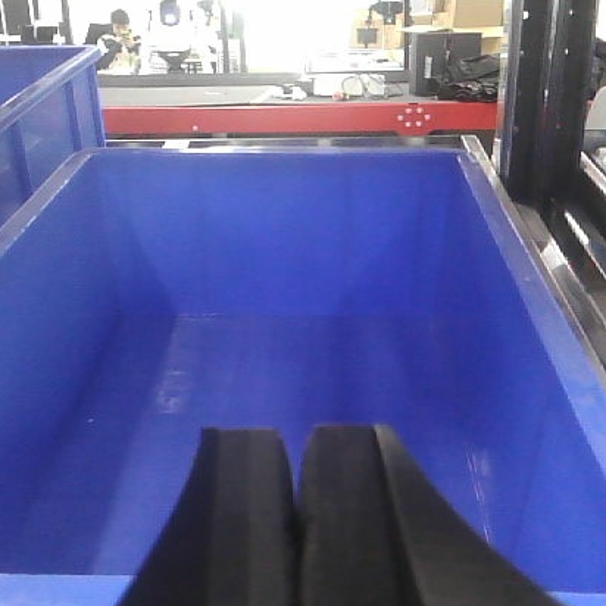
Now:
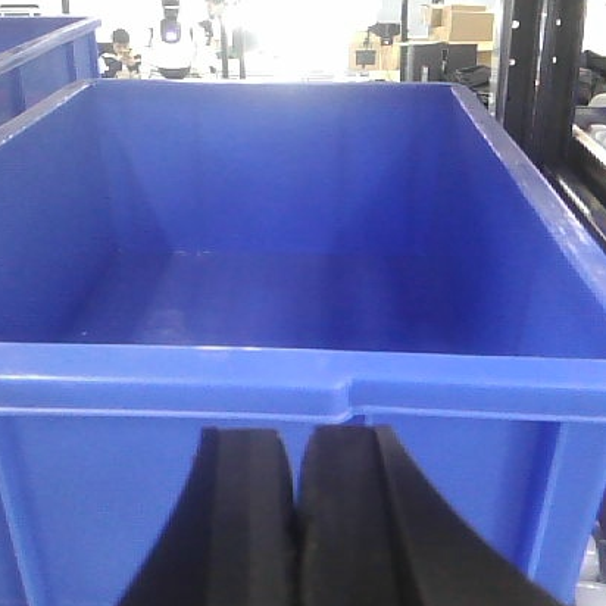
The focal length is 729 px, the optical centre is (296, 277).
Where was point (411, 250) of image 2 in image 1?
[418, 313]
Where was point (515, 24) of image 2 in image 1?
[522, 54]
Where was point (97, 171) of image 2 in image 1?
[100, 242]
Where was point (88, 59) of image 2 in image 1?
[89, 94]
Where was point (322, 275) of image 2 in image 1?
[329, 344]
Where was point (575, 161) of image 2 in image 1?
[582, 192]
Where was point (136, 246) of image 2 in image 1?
[140, 310]
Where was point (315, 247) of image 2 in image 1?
[321, 310]
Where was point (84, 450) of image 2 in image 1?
out of view
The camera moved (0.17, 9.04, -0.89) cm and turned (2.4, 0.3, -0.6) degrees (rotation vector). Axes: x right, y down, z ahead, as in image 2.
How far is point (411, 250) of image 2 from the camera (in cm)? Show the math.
In image 1: (418, 313)
Lens distortion: small
Corrected for the turn = (418, 313) rotated by (-2.4, -0.3, 0.6) degrees = (414, 345)
Shift in y = 345 - 250 = 95 px
Pixels from centre = 345 - 277 = 68 px
Depth = (focal length · move down - pixels from centre · move ahead) / shift = (729 · 9.04 - 68 · (-0.89)) / 95 = (6590.16 - (-60.52)) / 95 = 6650.68 / 95 = 70.0 cm
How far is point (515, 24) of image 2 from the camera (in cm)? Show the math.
In image 1: (522, 54)
Lens distortion: small
Corrected for the turn = (522, 54) rotated by (-2.4, -0.3, 0.6) degrees = (517, 90)
Shift in y = 90 - 24 = 66 px
Pixels from centre = 90 - 277 = -187 px
Depth = (focal length · move down - pixels from centre · move ahead) / shift = (729 · 9.04 - (-187) · (-0.89)) / 66 = (6590.16 - 166.43) / 66 = 6423.73 / 66 = 97.3 cm
